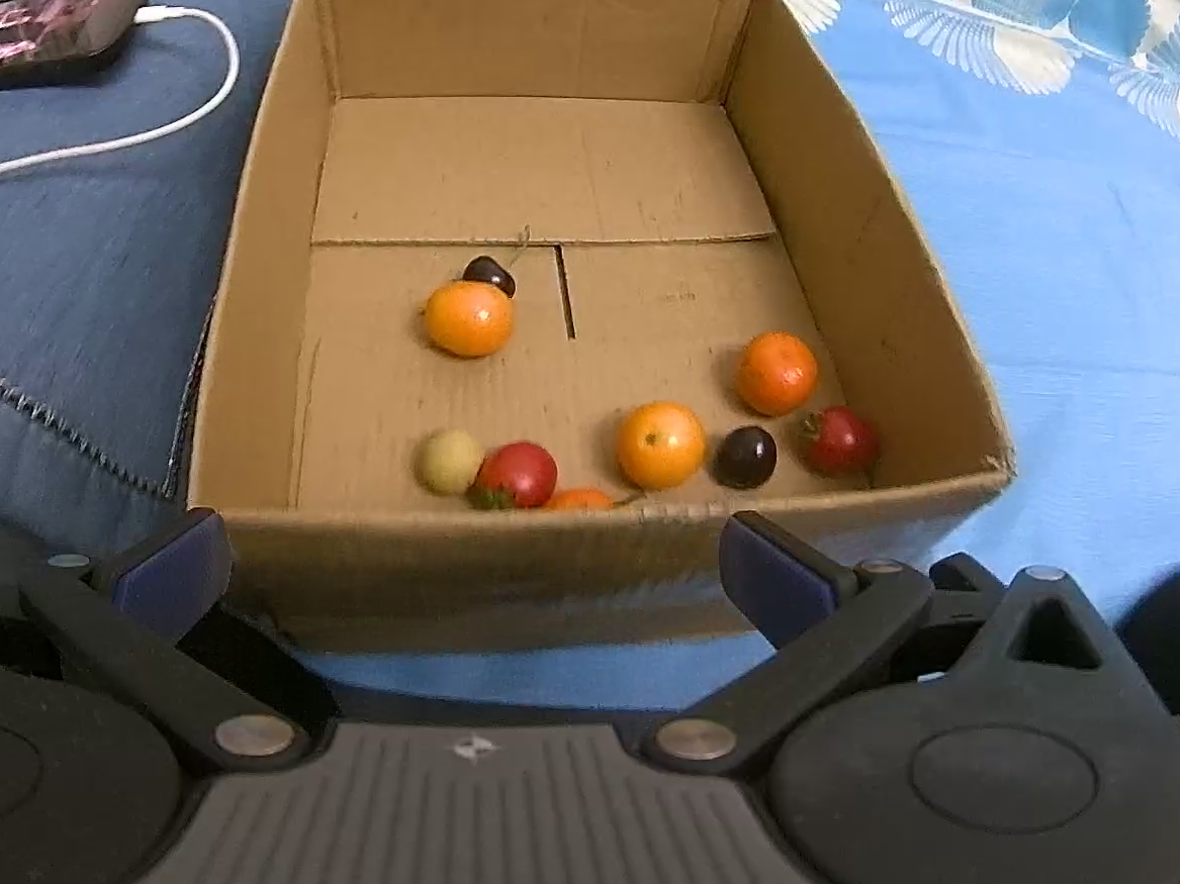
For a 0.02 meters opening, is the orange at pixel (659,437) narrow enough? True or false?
False.
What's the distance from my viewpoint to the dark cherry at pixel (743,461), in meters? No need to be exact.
Roughly 0.30 meters.
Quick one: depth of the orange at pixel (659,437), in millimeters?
Roughly 293 millimeters from the viewpoint.
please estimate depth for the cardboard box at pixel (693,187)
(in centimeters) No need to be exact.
I'd estimate 43 centimeters.
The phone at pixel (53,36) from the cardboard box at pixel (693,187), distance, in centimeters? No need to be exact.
I get 35 centimeters.
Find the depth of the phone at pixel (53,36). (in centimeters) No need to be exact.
I'd say 28 centimeters.
